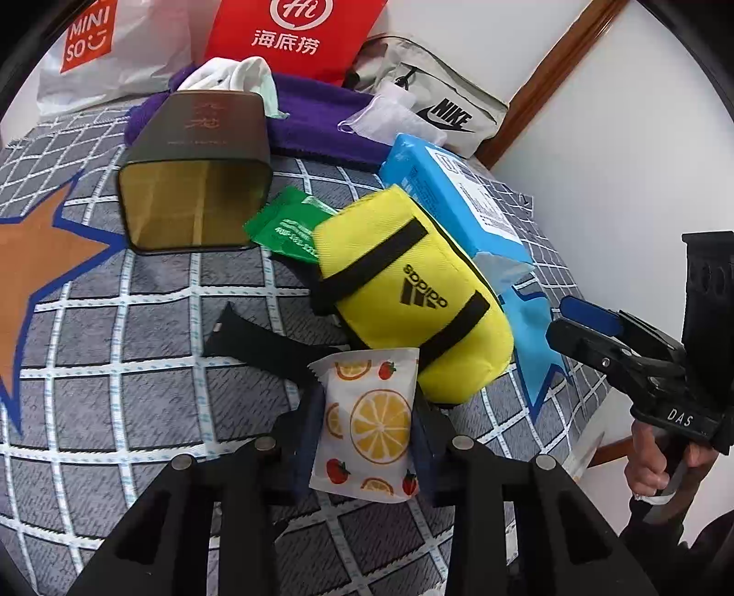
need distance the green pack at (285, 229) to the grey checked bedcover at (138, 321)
8.8 centimeters

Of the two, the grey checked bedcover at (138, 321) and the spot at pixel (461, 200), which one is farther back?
the spot at pixel (461, 200)

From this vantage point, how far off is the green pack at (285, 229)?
13.3 centimeters

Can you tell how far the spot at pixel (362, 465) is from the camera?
9.8 centimeters

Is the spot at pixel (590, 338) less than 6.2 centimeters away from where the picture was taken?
nope

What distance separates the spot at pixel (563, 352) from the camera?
12.7 centimeters

